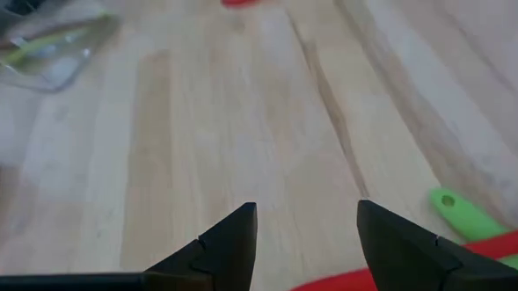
- the red spoon at (343, 290) left/right from fingers (centimeters): 2.5 to the right
- forward reach from the fingertips to the red spoon at (343, 290) (centimeters): 2.4
- up/down move to align with the red spoon at (343, 290) (tool frame) (centimeters): 6.3 down
